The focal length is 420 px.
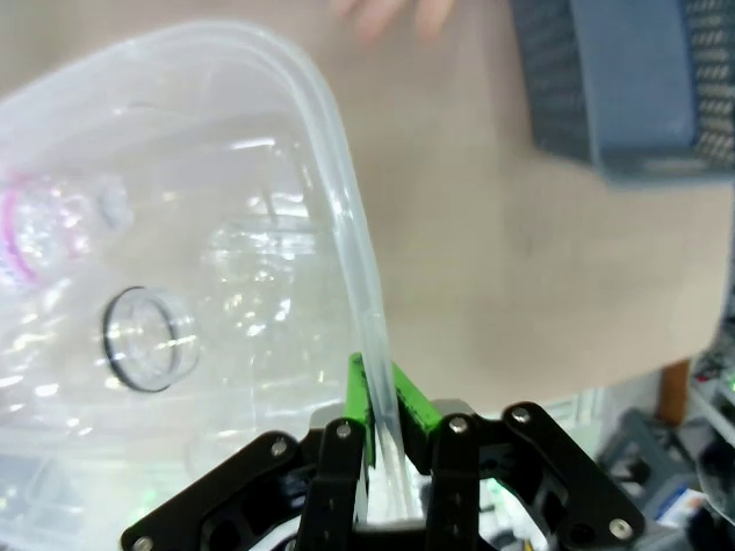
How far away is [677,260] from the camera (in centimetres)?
38.0

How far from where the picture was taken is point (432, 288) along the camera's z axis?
383 mm

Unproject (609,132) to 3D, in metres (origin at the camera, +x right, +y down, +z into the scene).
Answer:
(0.223, -0.133, 0.331)

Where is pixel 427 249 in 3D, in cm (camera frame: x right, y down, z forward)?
(5.3, -2.3, 37.1)

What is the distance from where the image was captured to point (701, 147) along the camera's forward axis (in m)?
0.322

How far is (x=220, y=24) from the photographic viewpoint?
29.8 centimetres

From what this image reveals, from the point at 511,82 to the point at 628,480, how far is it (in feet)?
6.638

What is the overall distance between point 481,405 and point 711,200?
0.355 metres

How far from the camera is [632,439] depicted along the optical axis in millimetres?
1537

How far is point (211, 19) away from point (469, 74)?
0.738 ft

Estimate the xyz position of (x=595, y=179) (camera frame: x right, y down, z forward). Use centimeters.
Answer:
(21.4, -9.2, 35.1)

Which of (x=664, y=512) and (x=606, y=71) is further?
(x=664, y=512)

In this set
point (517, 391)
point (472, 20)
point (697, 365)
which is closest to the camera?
point (472, 20)

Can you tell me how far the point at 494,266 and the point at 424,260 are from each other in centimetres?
6.6

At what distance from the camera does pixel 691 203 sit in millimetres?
357

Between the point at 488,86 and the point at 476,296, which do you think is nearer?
the point at 488,86

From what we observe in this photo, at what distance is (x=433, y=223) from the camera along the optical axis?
36.3cm

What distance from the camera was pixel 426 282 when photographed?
0.381 metres

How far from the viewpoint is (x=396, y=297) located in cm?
38.5

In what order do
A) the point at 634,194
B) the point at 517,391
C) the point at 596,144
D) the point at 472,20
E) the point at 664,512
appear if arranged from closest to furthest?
1. the point at 596,144
2. the point at 472,20
3. the point at 634,194
4. the point at 517,391
5. the point at 664,512

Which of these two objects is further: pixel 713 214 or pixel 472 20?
pixel 713 214

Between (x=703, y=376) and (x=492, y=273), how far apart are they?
1877 mm

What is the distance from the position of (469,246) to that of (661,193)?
21.9cm
